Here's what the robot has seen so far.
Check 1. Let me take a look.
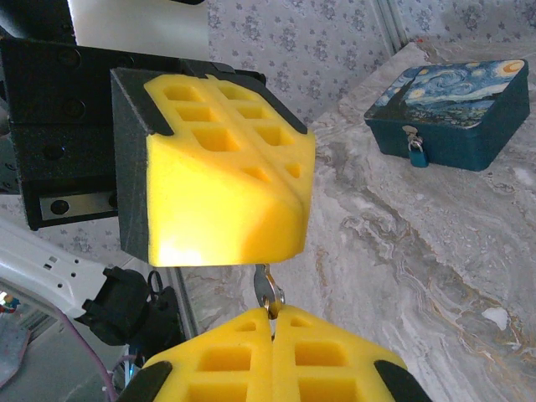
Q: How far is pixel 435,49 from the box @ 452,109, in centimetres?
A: 35.0
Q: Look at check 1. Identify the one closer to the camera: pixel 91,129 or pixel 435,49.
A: pixel 91,129
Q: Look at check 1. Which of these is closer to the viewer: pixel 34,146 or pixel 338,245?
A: pixel 34,146
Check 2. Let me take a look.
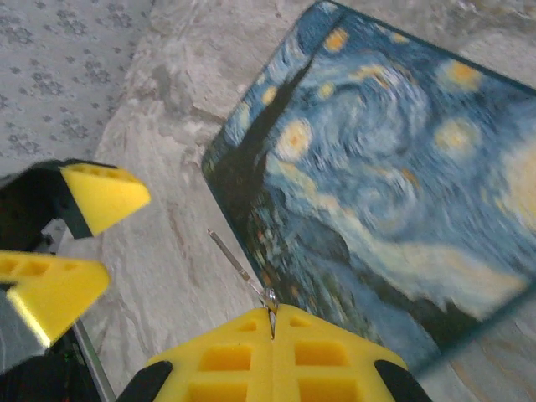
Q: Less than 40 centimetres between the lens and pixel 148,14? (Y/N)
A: N.
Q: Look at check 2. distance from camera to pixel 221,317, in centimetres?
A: 27.9
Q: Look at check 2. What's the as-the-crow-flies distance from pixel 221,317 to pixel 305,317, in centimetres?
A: 21.4
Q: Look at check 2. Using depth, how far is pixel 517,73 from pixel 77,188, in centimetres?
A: 28.7
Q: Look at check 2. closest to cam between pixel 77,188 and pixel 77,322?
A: pixel 77,188
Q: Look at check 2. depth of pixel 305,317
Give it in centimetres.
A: 8.3
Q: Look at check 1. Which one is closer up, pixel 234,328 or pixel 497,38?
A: pixel 234,328
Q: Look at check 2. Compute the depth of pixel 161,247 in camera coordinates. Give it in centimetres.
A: 37.0
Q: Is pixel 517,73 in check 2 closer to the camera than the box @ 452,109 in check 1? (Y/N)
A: Y.
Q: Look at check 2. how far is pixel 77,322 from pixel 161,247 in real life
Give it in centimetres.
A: 22.9
